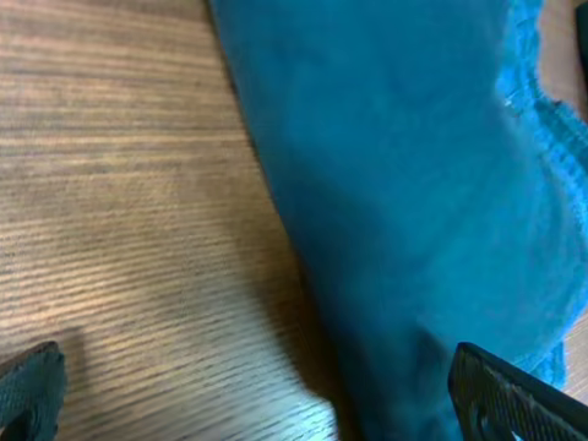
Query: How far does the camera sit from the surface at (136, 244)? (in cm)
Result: That's 11.9 cm.
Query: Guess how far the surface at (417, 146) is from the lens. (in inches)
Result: Around 5.6 in.
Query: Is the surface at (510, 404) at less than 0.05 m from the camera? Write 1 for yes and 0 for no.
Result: 0
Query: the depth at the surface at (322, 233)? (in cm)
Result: About 14.1 cm.
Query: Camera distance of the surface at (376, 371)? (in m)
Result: Maybe 0.140 m.
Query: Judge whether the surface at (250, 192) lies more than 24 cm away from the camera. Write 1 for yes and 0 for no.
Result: 0
